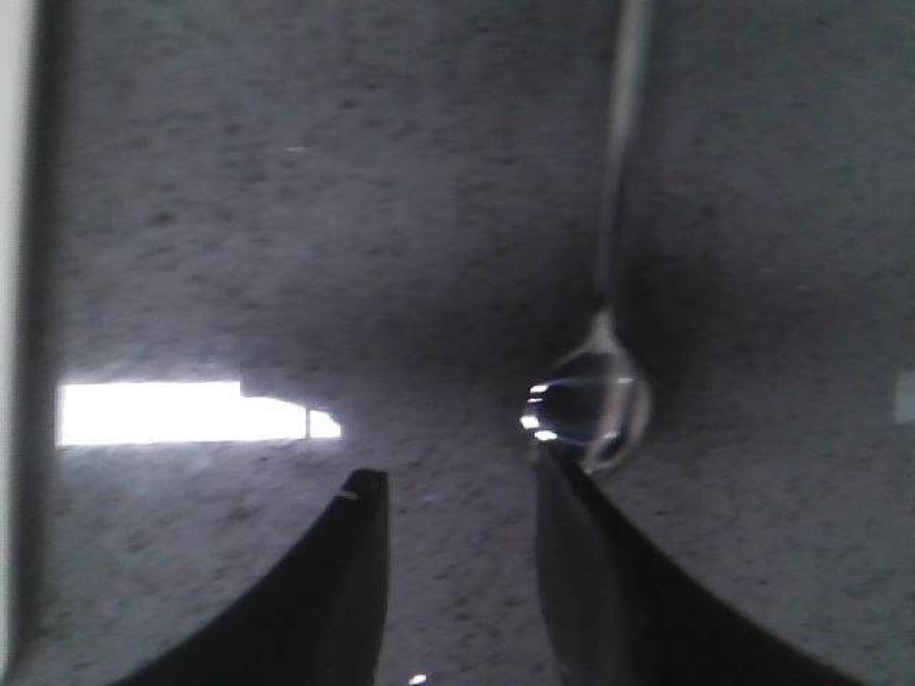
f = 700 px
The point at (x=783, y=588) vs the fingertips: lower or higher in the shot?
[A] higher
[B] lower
B
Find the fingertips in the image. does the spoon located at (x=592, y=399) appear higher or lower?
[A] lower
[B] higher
B
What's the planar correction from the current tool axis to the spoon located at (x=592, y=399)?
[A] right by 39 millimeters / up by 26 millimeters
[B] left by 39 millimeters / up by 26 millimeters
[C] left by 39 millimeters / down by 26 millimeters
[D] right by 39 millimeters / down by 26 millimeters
D
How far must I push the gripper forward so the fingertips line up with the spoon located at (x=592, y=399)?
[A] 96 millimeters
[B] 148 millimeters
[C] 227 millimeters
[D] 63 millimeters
A
